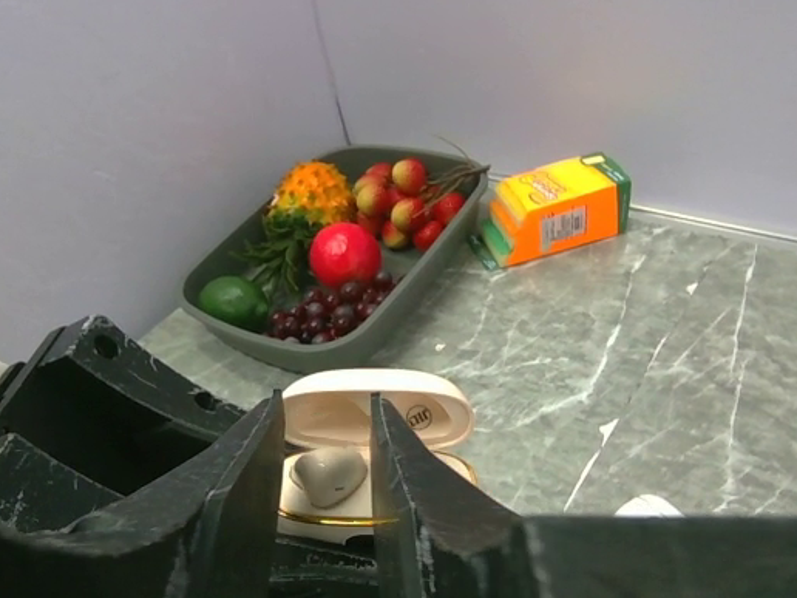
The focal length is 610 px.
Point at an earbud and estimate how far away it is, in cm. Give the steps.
Location: (329, 473)
Edge pixels: (304, 492), (356, 451)
Span in the image = √((356 - 304)² + (492 - 451)²) = 66 px
Actual span ≈ 1.7 cm
Depth = focal length × actual span / span in the image = 610 × 1.7 / 66 = 15.7 cm
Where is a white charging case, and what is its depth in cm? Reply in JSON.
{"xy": [326, 407], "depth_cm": 16.2}
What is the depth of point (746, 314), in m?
0.555
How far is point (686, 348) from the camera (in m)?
0.542
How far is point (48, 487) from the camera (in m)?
0.133
